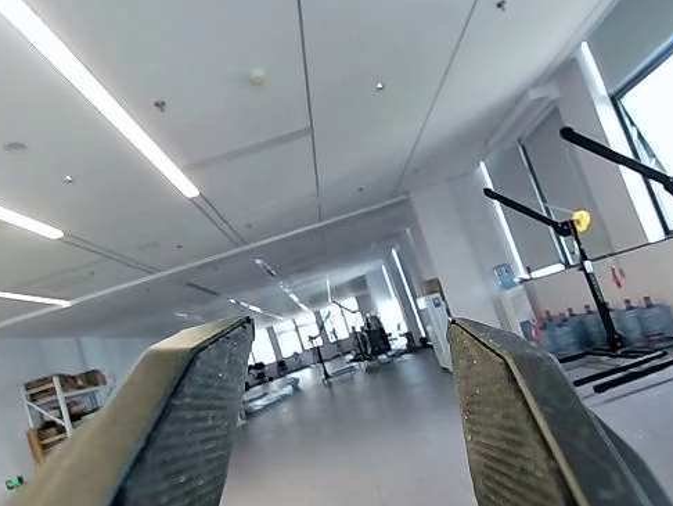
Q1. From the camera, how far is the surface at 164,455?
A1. 6.0 cm

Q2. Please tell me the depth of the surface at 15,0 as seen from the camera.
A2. 171.0 cm

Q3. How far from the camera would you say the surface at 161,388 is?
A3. 6.4 cm

